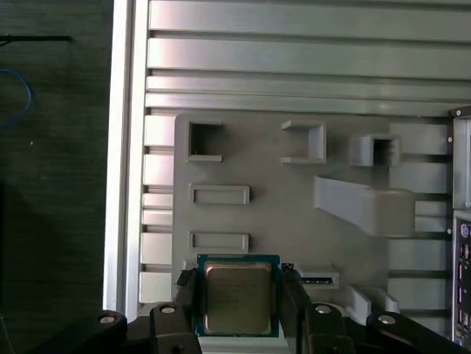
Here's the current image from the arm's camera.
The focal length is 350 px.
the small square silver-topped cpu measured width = 3 cm.
